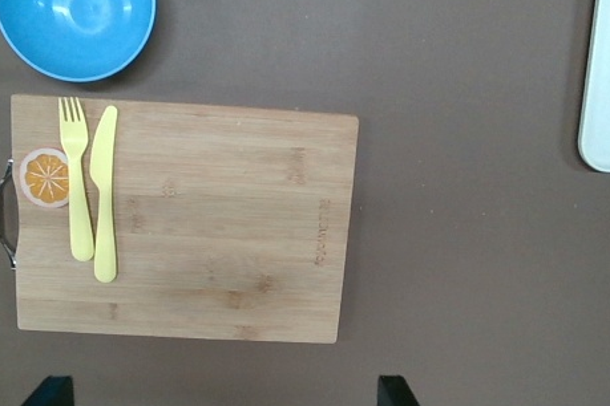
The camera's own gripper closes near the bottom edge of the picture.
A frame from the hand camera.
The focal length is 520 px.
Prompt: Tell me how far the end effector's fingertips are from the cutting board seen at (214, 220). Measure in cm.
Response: The distance separating the cutting board seen at (214, 220) from the fingertips is 34.7 centimetres.

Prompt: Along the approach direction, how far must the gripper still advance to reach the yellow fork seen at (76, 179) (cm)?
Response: Along where the gripper points, the separation between its tips and the yellow fork seen at (76, 179) is 32.9 centimetres.

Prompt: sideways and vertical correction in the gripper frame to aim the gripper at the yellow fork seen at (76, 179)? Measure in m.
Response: To center the yellow fork seen at (76, 179) on the tool axis, the gripper moves 0.164 metres left and 0.046 metres up.

